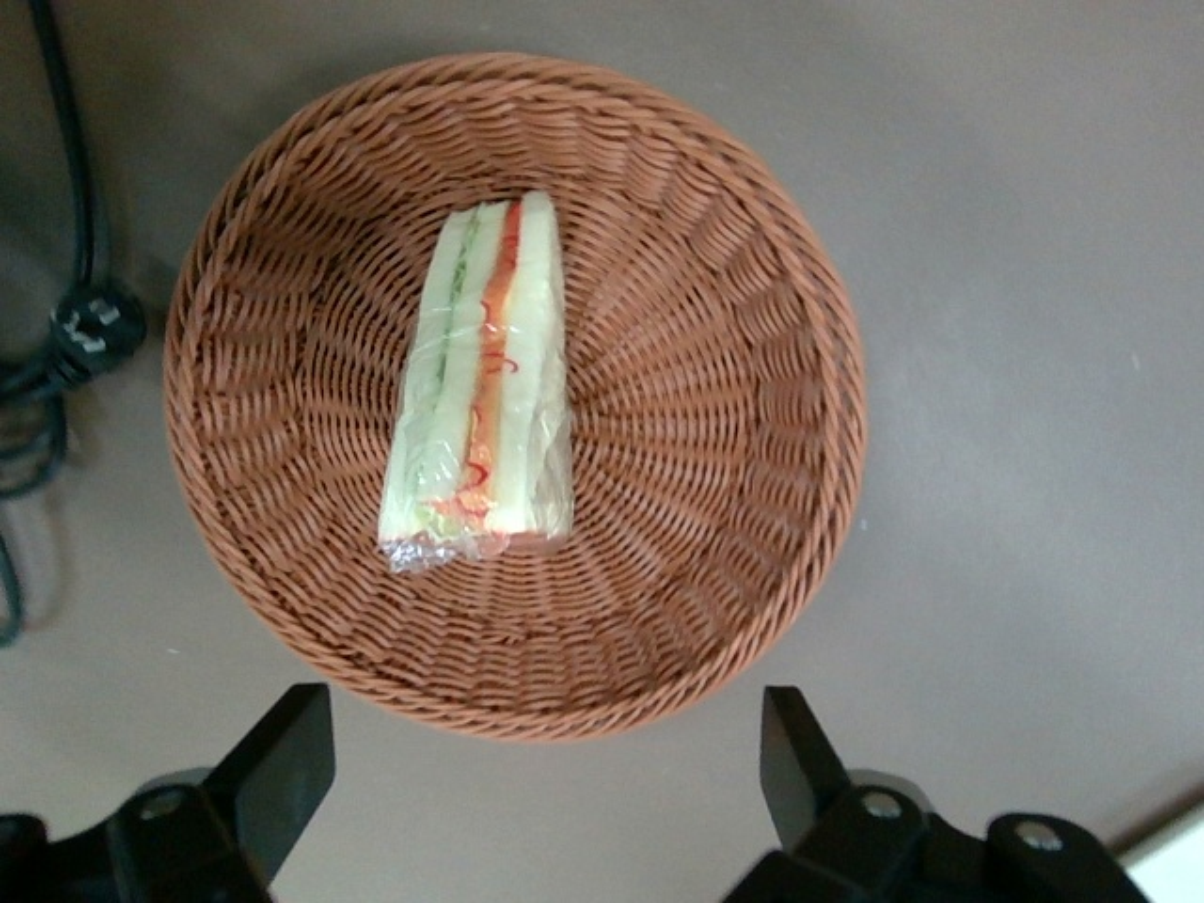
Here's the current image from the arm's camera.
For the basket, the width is 288 mm.
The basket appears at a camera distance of 330 mm.
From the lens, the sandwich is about 252 mm away.
